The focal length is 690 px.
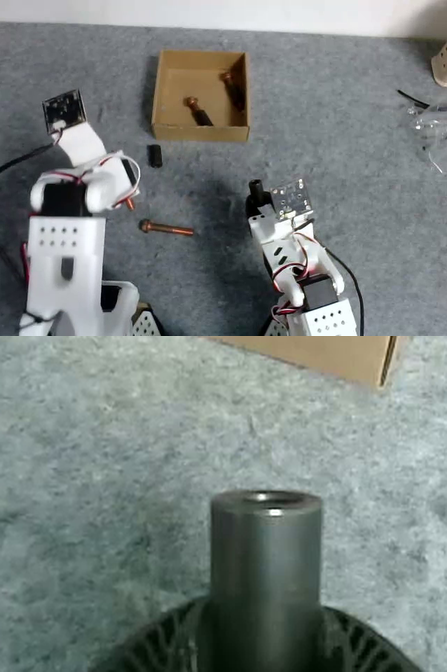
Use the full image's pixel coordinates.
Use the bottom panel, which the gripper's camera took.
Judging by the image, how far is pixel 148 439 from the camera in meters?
0.226

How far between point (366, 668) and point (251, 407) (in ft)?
0.458

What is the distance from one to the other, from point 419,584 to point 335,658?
9.1 cm

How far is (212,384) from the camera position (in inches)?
9.39

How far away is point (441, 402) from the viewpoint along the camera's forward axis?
0.754ft

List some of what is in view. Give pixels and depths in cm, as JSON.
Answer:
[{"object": "black sleeve", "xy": [265, 599], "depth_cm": 11.2}]

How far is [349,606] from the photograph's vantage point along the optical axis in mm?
191

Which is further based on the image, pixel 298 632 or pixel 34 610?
pixel 34 610

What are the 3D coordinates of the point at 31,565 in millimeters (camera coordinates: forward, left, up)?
(204, 54, -17)

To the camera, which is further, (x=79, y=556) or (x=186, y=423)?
(x=186, y=423)

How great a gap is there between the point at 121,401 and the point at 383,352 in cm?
8.8

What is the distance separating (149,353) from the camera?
0.812 ft

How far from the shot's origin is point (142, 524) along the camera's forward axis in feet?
0.687

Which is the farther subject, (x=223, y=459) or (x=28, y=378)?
(x=28, y=378)

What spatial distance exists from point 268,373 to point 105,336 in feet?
0.198

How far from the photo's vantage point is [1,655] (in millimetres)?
190

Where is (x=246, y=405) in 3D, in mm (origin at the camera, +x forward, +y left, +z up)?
(233, -8, 33)

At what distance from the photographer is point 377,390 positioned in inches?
9.22
